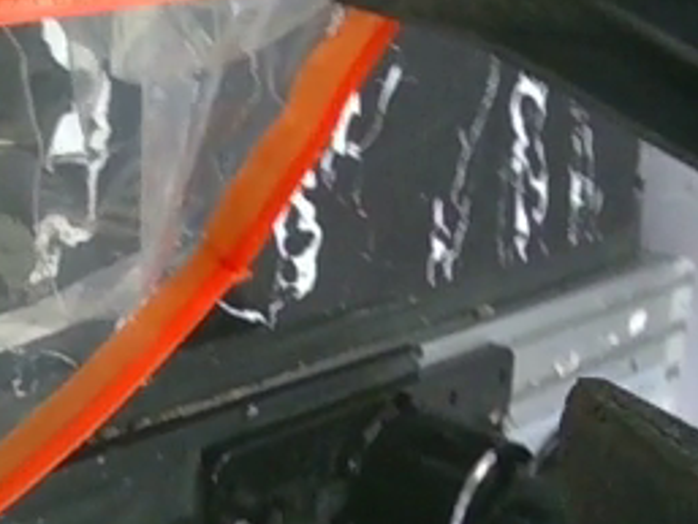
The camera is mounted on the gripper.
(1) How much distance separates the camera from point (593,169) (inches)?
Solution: 24.0 in
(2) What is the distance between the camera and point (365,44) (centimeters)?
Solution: 20.1 cm
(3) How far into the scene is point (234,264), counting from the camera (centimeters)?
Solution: 22.9 cm
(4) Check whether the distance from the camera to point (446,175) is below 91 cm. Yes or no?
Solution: Yes
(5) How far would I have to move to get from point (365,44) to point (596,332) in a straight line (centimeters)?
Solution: 46.9 cm
